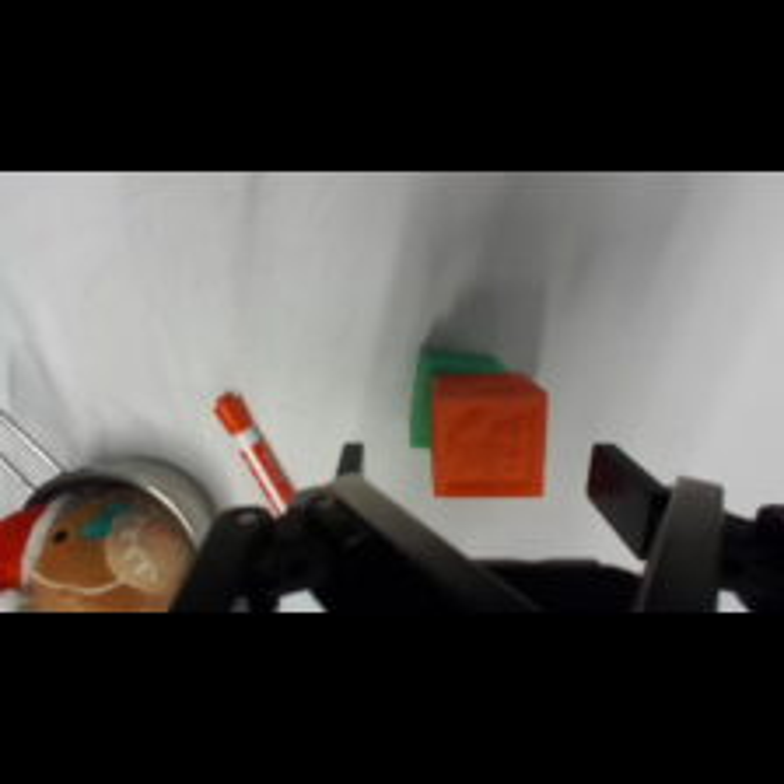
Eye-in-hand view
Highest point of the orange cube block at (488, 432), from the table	4.1 inches
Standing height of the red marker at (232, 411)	0.6 inches
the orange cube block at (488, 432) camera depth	8.2 inches
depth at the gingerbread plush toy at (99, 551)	10.5 inches
